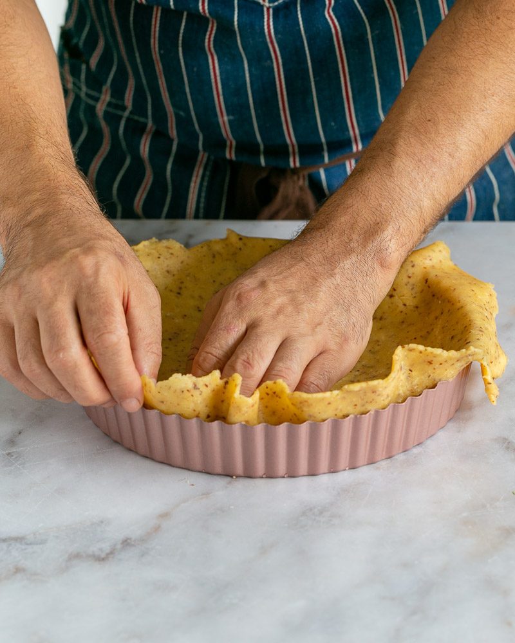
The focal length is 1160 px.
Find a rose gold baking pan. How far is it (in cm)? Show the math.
Position in the image: (286, 436)
Edge pixels: (105, 434), (456, 411)
Apparent span = √((456 − 105)² + (434 − 411)²) = 352 px
Physical span ≈ 23.5 cm
Depth = focal length × physical span ÷ apparent span = 1160 × 23.5 ÷ 352 = 77.4 cm
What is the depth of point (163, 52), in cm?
102.1
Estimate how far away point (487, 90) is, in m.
0.854
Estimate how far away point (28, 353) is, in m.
0.757
